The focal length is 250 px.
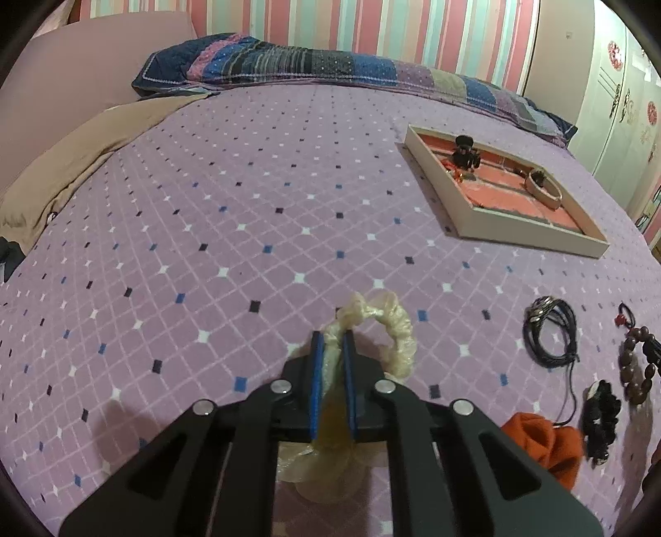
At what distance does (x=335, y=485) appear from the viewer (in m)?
0.09

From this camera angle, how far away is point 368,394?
74 mm

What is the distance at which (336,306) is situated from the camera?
0.16 meters

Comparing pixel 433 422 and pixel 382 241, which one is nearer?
pixel 433 422

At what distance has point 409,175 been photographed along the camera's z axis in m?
0.29

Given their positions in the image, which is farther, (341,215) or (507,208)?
(507,208)

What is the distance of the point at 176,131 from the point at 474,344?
0.58 m

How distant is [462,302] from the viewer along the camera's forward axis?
168 mm

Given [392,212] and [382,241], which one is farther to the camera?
[392,212]

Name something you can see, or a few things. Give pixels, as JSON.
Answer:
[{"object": "cream scrunchie", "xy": [388, 331]}]

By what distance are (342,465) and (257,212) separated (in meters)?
0.20

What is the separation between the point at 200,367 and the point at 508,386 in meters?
0.19

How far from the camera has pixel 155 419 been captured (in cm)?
9.7

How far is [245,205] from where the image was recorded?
8.78 inches

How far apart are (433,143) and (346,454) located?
1.439 feet

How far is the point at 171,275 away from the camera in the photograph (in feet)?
0.53

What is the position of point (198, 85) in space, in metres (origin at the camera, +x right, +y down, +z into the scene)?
(-0.530, -0.742, 0.711)

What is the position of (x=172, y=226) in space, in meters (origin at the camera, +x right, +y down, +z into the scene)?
(-0.145, -0.042, 0.199)
